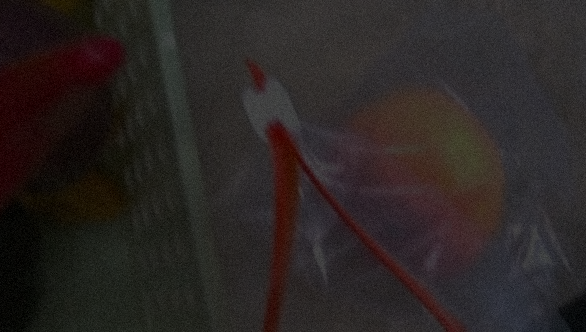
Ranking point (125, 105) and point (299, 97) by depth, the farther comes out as point (299, 97).
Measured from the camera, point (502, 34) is 36 cm away.
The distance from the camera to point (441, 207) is 25 cm.
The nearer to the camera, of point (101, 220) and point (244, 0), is point (101, 220).
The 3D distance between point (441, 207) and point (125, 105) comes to 12 cm.
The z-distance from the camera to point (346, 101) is 32 cm.
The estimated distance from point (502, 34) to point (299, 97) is 13 cm.
